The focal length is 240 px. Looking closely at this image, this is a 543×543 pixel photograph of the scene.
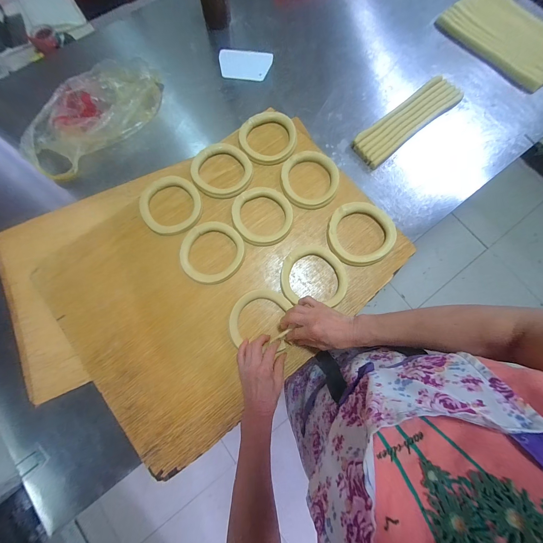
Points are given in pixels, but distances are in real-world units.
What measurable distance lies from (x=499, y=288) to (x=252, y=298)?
1.673m

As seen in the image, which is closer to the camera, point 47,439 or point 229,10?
point 47,439

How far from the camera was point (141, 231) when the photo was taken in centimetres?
55.4

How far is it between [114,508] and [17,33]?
218.1 centimetres

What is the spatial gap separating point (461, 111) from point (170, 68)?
841 mm

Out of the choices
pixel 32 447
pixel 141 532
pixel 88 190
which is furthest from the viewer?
pixel 141 532

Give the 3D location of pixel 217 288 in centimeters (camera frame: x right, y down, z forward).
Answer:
(-12.0, 3.9, 52.9)

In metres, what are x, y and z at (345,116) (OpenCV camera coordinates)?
(0.203, -0.425, 0.645)

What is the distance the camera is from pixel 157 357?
0.499 meters

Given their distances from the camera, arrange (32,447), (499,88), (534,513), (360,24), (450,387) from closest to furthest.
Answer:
(534,513)
(450,387)
(32,447)
(499,88)
(360,24)

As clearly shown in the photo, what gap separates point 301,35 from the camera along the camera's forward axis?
736mm

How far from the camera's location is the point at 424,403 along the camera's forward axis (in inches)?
8.14

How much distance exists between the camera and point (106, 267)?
538 millimetres

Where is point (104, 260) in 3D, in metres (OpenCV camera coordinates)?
(-0.385, -0.025, 0.542)

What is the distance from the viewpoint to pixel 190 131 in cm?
64.7

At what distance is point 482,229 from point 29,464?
211.3 centimetres

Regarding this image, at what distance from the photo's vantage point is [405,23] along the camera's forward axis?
2.451 feet

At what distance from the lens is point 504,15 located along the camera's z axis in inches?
28.53

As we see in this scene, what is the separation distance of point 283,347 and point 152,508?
144.1 cm

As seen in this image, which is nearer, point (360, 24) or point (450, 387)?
point (450, 387)

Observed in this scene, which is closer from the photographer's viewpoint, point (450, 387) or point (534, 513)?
point (534, 513)

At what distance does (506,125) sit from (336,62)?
499mm

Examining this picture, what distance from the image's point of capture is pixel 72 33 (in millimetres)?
932
